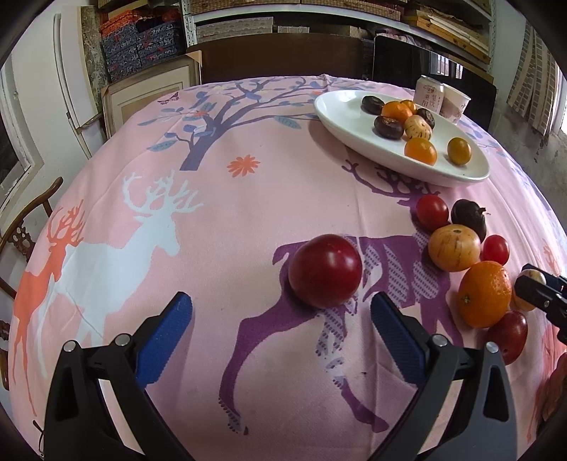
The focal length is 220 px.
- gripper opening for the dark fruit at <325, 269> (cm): 3.9
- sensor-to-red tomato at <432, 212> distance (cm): 14.2
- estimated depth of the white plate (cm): 27.7
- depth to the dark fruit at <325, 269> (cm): 10.2
